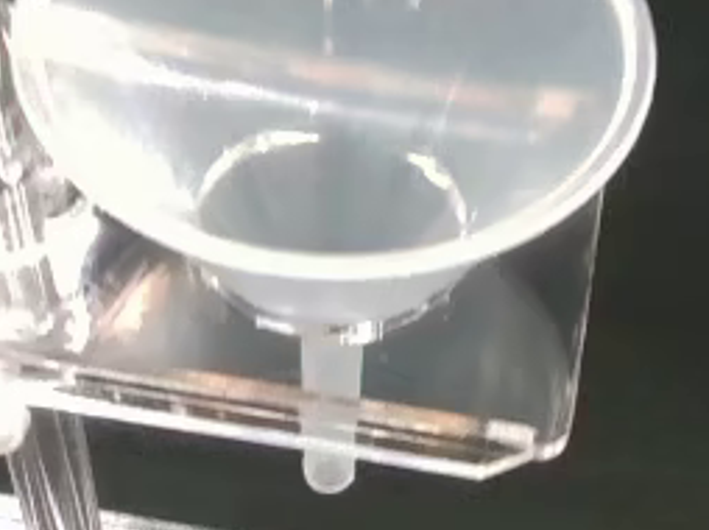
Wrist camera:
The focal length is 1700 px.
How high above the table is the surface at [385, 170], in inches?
approximately 7 inches
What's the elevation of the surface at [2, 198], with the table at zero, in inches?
approximately 7 inches
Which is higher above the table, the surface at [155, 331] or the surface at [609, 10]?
the surface at [609, 10]
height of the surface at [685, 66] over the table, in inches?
approximately 0 inches
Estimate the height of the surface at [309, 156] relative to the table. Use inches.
approximately 7 inches
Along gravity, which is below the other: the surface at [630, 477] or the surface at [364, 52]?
the surface at [630, 477]
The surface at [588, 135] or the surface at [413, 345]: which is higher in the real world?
the surface at [588, 135]
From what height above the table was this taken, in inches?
approximately 15 inches
